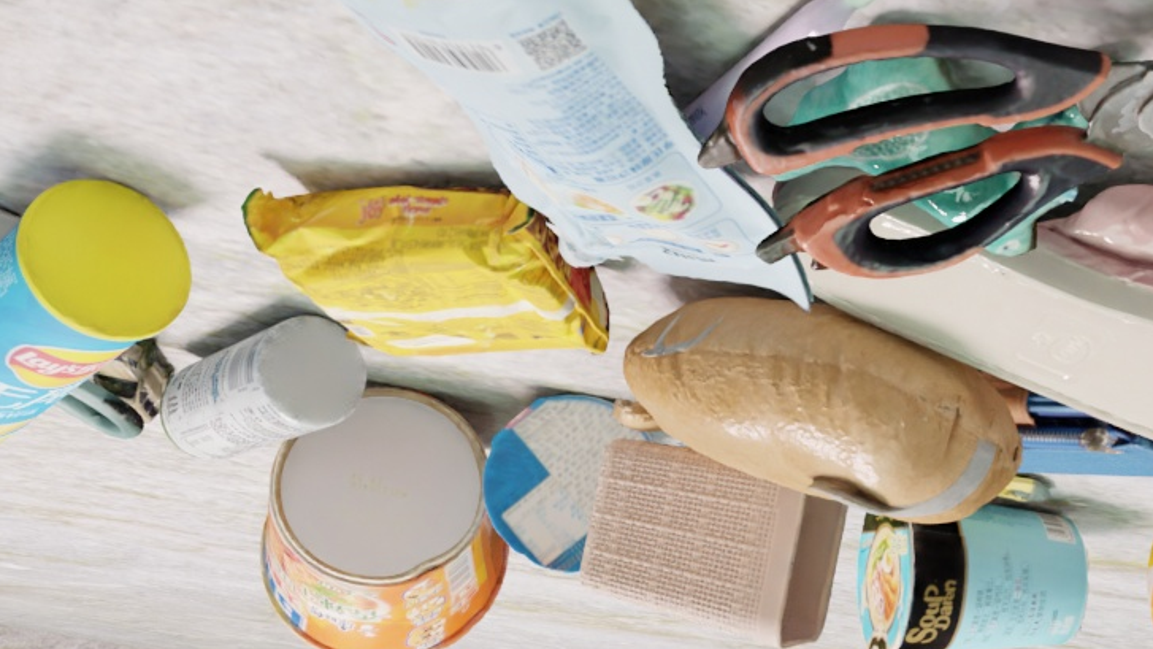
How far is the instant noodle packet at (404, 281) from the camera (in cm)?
60.3
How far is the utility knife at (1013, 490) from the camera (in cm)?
83.8
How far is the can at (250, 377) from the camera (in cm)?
78.2
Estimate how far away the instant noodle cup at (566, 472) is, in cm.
84.4
